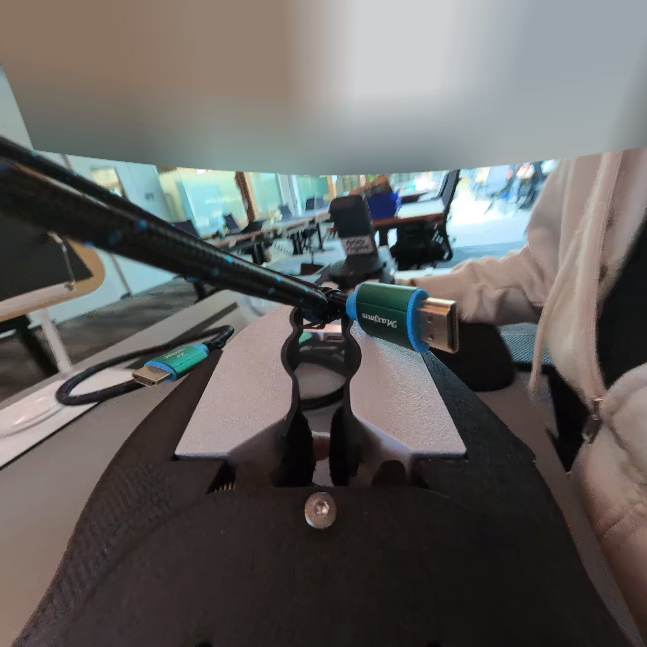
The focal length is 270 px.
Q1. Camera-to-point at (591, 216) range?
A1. 17.8 cm

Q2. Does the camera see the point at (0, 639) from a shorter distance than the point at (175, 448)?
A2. nope

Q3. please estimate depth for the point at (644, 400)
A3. 14.3 cm

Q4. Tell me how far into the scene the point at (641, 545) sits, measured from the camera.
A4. 15.3 cm

